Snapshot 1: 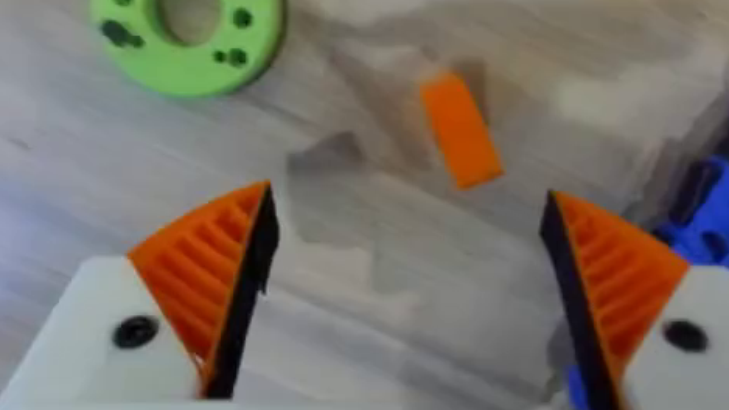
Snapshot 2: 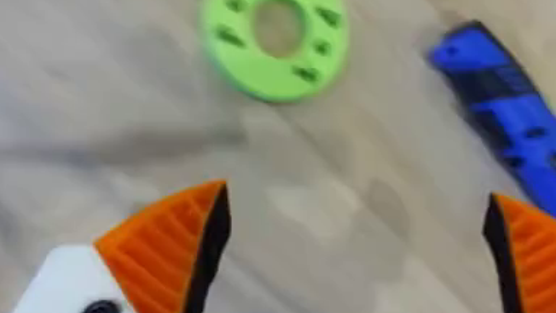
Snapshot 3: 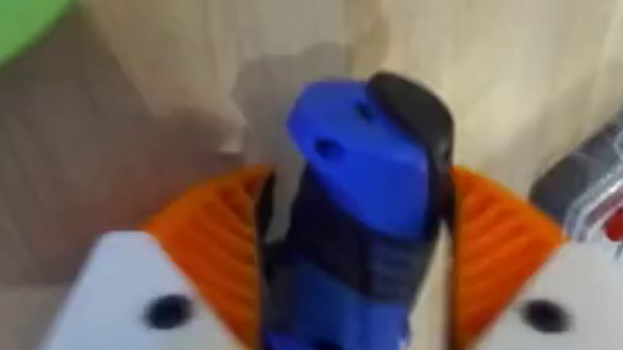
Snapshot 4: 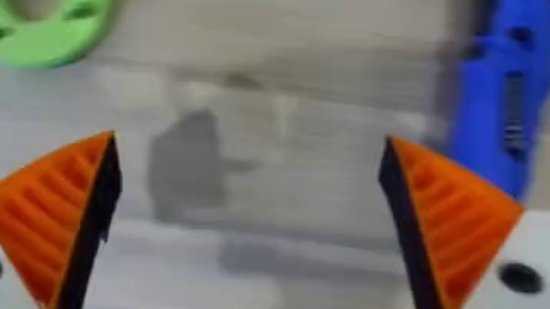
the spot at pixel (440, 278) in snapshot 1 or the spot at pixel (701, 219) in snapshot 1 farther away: the spot at pixel (440, 278) in snapshot 1
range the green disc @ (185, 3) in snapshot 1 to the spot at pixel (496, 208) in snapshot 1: 0.202 m
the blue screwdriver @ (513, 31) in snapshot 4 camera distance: 0.328 m
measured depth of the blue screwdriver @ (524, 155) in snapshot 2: 0.358 m
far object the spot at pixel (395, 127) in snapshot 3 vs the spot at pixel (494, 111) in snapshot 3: the spot at pixel (494, 111) in snapshot 3
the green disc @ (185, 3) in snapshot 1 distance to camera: 0.302 m
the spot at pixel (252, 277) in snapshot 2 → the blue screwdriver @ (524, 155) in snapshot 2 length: 0.208 m
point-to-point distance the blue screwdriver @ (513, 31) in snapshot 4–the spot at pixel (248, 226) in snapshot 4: 0.195 m
